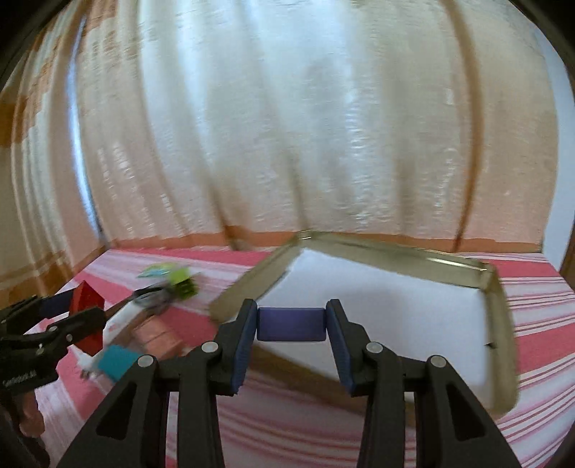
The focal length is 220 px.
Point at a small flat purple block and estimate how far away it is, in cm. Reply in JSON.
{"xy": [290, 324], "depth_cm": 10.8}
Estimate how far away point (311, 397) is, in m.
0.16
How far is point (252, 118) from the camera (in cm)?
26.9
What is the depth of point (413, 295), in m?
0.24
